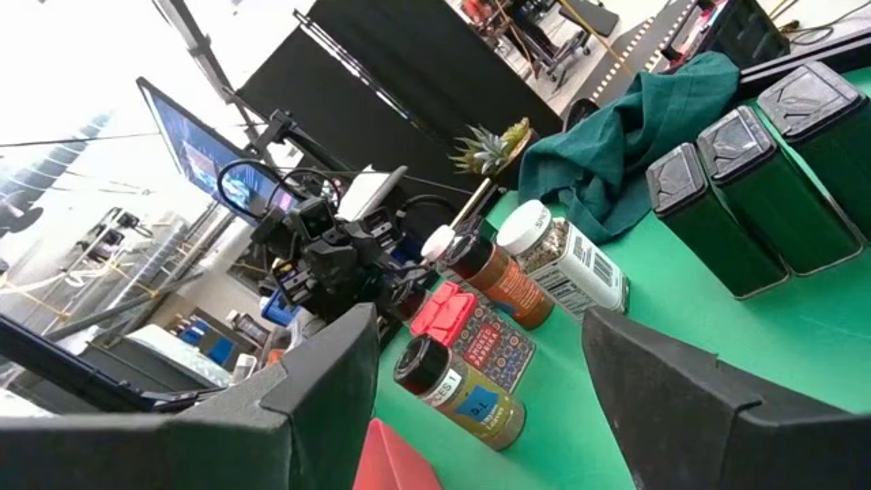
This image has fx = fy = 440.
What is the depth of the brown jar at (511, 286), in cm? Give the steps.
Actual size ≈ 11.4 cm
Edges: (455, 242), (548, 316)
Apparent size = sqrt((548 - 455)^2 + (316 - 242)^2) = 119 px
Distance = focal length * actual size / apparent size = 440 * 11.4 / 119 = 42.2 cm
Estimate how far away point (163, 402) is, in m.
0.684
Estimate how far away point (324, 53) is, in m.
2.075
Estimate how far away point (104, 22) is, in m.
3.012
